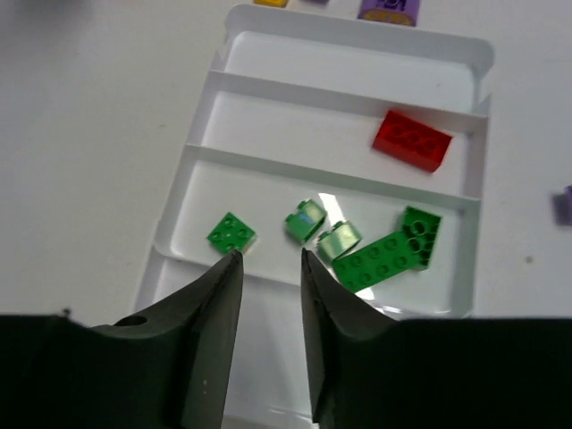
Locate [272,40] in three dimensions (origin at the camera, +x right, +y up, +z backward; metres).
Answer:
(-0.015, 0.195, -0.380)

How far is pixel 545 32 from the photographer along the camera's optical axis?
14.41 inches

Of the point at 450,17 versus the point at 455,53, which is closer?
the point at 455,53

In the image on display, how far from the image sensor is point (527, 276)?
0.308 meters

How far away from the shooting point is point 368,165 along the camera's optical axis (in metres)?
0.337

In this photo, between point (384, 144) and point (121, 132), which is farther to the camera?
point (121, 132)

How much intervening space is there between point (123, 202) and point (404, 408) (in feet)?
1.172

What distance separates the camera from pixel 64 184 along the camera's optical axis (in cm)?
35.2

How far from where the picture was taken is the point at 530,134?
34.0 centimetres

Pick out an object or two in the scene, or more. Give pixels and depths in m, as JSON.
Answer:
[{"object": "green bricks", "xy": [380, 260], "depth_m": 0.288}, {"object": "small green square", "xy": [231, 233], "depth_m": 0.307}, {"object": "red brick", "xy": [412, 140], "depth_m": 0.325}]

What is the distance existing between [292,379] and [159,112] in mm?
294

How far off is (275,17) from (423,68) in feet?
0.532

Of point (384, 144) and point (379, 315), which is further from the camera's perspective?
point (384, 144)

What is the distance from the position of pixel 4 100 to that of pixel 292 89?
319 millimetres

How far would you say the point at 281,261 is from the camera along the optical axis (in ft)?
1.043

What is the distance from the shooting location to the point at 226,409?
0.957ft

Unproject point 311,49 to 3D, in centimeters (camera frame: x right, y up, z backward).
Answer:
(2.7, 18.3, -37.5)

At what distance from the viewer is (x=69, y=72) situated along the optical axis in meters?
0.385
